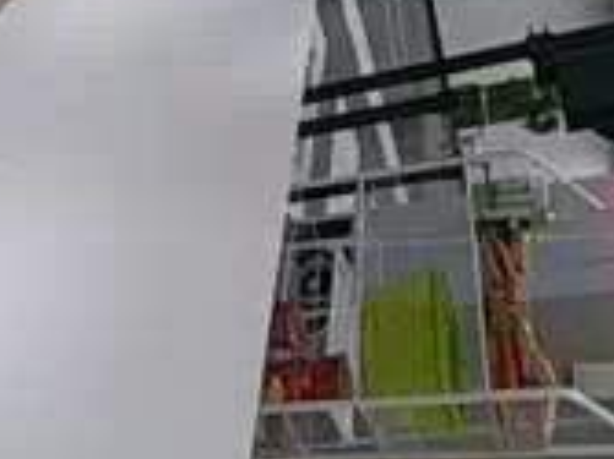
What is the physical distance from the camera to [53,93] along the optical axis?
1.544 ft

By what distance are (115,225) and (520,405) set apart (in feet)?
4.62

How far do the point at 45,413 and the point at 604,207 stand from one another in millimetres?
2027

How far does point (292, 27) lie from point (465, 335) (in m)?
1.07

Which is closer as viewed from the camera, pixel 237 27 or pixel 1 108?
pixel 1 108

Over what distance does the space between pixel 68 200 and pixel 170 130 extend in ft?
0.55

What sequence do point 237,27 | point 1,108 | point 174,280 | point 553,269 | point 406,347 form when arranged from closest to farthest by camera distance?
point 1,108, point 174,280, point 237,27, point 406,347, point 553,269

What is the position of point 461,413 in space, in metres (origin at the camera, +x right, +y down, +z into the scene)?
(0.335, 0.410, 1.814)

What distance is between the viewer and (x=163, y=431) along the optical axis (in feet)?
1.72

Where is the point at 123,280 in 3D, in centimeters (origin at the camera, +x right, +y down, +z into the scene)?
(-12.1, 3.4, 51.1)

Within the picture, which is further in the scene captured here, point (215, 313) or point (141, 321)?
point (215, 313)

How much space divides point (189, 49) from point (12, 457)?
41.0cm

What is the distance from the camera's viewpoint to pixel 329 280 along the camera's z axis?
99.75 inches

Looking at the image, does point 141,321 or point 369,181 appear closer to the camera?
point 141,321

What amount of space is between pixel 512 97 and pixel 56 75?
35.617ft

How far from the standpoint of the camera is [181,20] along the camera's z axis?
67.6 centimetres

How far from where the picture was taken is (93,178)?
497 mm

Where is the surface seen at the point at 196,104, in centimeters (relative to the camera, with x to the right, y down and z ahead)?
(-9.5, -10.5, 67.5)

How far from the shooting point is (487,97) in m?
11.03

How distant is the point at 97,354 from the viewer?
466 millimetres

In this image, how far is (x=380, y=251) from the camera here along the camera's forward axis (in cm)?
244.6

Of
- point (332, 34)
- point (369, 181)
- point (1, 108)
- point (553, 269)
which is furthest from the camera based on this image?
point (332, 34)

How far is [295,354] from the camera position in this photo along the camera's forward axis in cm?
198.4
